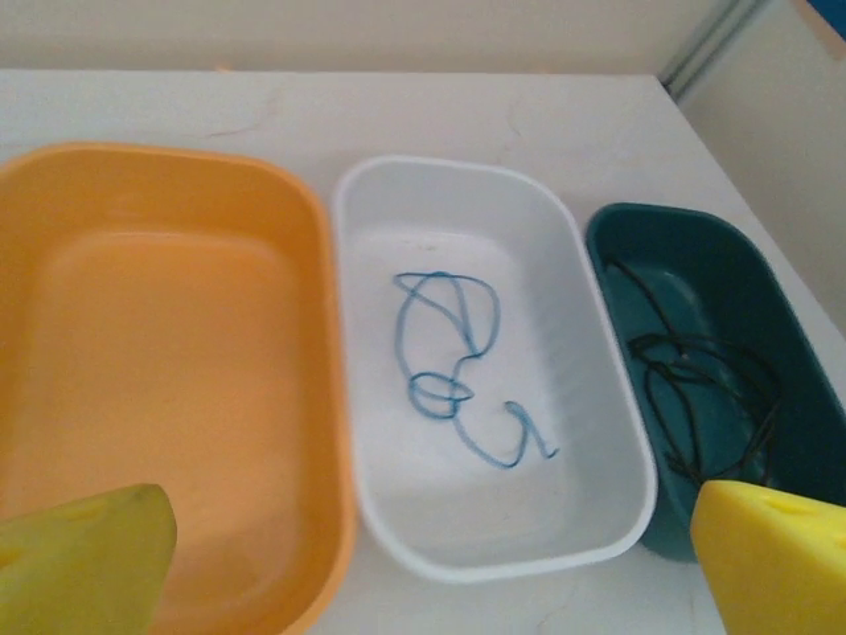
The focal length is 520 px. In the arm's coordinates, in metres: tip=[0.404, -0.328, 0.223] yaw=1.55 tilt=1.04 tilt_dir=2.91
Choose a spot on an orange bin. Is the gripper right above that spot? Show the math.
Orange bin: pixel (172, 340)
Spot straight below the gripper: (318, 580)
Error right in the image ≈ -0.088 m
Error up in the image ≈ 0.123 m
Image right, in the arm's axes = (cos(yaw), sin(yaw)) = (cos(1.55), sin(1.55)) = (0.021, 1.000)
Image up, in the arm's axes = (-sin(yaw), cos(yaw)) = (-1.000, 0.021)
Move = error right · image right + error up · image up = -0.088 · (0.021, 1.000) + 0.123 · (-1.000, 0.021) = (-0.125, -0.085) m
New position = tip + move = (0.404, -0.328) + (-0.125, -0.085) = (0.279, -0.413) m
Length of the move = √((-0.125)² + (-0.085)²) = 0.151 m
Lined up (within 0.02 m)? 0.151 ≥ 0.02, so no
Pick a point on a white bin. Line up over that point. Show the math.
White bin: pixel (459, 519)
Spot straight below the gripper: (318, 580)
Error right in the image ≈ 0.084 m
Error up in the image ≈ 0.038 m
Image right, in the arm's axes = (cos(yaw), sin(yaw)) = (cos(1.55), sin(1.55)) = (0.021, 1.000)
Image up, in the arm's axes = (-sin(yaw), cos(yaw)) = (-1.000, 0.021)
Move = error right · image right + error up · image up = 0.084 · (0.021, 1.000) + 0.038 · (-1.000, 0.021) = (-0.036, 0.085) m
New position = tip + move = (0.404, -0.328) + (-0.036, 0.085) = (0.368, -0.243) m
Length of the move = √((-0.036)² + 0.085²) = 0.092 m
Lined up already (within 0.02 m)? 0.092 ≥ 0.02, so no
